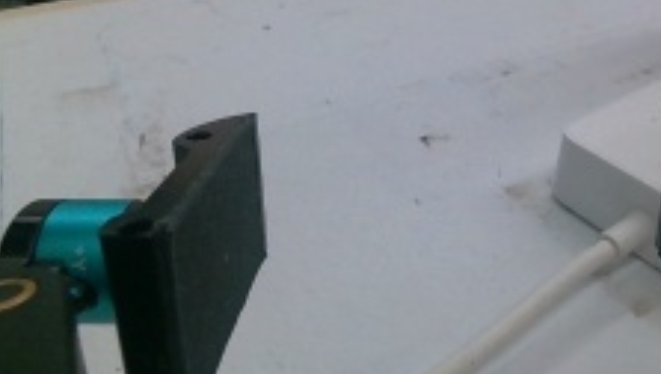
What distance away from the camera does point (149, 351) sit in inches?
3.15

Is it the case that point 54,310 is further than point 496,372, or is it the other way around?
point 496,372

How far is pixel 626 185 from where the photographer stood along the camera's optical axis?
20.5 centimetres

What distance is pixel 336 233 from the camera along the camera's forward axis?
0.24 m

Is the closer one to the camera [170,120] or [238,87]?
[170,120]

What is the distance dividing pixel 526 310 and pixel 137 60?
10.36 inches

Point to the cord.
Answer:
[475,354]

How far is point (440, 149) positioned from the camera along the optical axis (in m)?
0.28

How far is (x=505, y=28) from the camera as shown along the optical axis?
0.37 meters

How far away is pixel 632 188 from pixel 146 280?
17.5 centimetres

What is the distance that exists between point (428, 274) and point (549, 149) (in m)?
0.09

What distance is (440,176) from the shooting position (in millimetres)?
259

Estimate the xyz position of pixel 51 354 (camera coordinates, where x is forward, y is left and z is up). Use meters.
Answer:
(0.065, 0.026, -0.016)

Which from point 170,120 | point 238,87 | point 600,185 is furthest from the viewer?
point 238,87

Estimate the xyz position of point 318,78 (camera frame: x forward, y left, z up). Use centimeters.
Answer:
(33.3, 0.5, 5.6)

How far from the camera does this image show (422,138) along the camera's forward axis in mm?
283

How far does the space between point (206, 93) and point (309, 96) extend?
5.3 cm

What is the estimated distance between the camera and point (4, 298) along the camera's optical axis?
0.07 m
